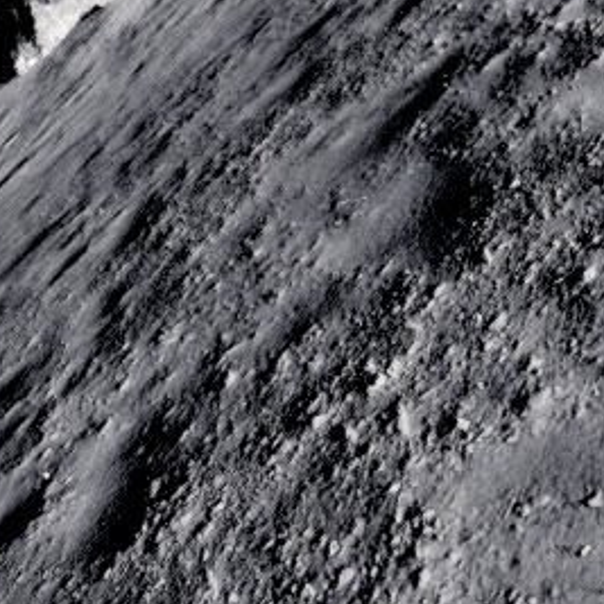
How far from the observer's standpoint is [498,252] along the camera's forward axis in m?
3.25

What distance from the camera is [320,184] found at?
16.9ft

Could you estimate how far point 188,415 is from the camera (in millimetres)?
3751

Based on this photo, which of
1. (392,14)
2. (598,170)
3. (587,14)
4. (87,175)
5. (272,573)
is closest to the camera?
(272,573)

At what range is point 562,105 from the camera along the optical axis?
3.99 meters

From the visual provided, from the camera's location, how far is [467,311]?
10.0 feet

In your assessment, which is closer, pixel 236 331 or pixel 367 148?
pixel 236 331

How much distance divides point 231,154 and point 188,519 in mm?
4610

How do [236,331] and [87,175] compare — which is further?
[87,175]

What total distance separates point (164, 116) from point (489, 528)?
368 inches

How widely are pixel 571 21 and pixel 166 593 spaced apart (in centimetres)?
409

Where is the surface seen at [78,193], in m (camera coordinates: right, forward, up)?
(-3.01, 10.11, 1.36)

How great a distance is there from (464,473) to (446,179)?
2130mm

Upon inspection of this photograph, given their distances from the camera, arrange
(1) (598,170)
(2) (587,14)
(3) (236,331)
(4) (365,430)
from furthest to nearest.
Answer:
(2) (587,14) > (3) (236,331) > (1) (598,170) > (4) (365,430)

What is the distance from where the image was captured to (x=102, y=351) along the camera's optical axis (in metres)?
5.18

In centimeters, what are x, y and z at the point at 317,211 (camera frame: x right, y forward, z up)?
(10, 482, 53)

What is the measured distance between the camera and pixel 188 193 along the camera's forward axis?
6.94m

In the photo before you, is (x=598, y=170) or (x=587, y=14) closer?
(x=598, y=170)

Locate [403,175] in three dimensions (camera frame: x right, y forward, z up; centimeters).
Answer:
(60, 446, 70)

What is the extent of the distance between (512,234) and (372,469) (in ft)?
4.30

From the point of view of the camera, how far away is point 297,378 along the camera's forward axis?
3405mm

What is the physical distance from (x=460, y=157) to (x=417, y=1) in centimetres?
362

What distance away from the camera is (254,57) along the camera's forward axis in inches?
390
